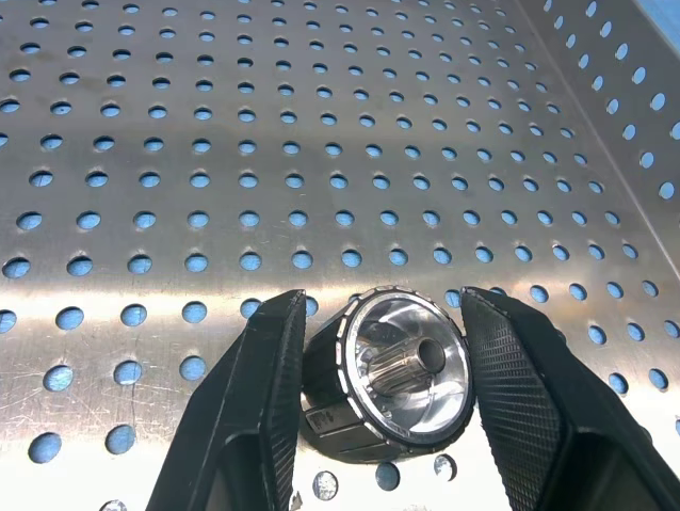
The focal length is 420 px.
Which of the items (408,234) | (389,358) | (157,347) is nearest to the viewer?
(389,358)

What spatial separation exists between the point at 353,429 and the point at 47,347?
87 mm

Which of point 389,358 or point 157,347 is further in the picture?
point 157,347

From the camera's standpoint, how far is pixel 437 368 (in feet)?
0.29

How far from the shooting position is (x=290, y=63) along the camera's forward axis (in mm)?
185

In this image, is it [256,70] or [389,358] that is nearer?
[389,358]

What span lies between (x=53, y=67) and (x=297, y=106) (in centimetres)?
9.4

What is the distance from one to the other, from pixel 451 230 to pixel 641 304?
7.8 cm

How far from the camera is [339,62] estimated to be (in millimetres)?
192

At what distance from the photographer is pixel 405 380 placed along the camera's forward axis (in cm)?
8.9

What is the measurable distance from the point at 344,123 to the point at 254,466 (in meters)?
0.14

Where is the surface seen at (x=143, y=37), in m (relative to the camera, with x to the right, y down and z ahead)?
(-0.083, -0.092, 0.175)

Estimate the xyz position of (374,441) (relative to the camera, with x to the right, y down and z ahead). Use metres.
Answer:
(0.007, 0.040, 0.091)

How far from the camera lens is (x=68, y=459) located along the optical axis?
0.338 ft

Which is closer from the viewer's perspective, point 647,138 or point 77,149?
point 77,149

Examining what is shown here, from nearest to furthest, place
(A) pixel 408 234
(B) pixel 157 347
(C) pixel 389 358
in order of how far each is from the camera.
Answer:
(C) pixel 389 358 → (B) pixel 157 347 → (A) pixel 408 234

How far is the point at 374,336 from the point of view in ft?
0.30

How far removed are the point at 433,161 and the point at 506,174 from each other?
33 mm

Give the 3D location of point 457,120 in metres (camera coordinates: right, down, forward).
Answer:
(0.052, -0.060, 0.189)

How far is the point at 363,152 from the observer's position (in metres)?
0.17

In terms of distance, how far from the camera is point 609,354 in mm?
148

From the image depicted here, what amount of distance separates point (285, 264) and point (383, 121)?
0.08 metres

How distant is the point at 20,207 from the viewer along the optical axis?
128 millimetres
